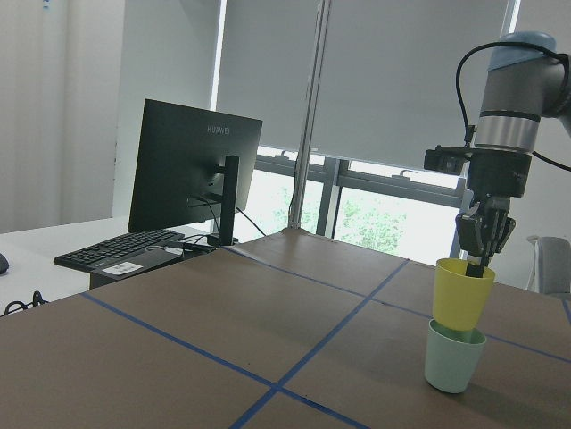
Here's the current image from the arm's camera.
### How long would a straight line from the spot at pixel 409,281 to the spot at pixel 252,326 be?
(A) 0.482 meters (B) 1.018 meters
(A)

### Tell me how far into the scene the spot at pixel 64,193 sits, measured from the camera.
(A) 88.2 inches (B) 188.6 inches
(A)

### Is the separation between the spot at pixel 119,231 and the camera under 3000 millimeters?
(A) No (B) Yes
(B)

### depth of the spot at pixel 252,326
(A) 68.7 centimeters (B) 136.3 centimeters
(A)

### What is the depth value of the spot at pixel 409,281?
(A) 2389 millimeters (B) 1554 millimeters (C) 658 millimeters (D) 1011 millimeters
(D)

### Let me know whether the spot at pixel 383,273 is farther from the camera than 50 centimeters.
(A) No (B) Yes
(B)

